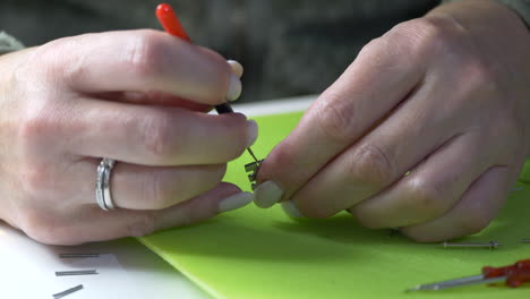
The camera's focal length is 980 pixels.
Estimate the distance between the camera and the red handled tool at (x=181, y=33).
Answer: ~377 mm.
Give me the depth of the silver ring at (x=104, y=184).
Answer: ~375 mm.
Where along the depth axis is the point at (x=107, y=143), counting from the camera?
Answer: ~365 mm.
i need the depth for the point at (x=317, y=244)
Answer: ~402 mm.
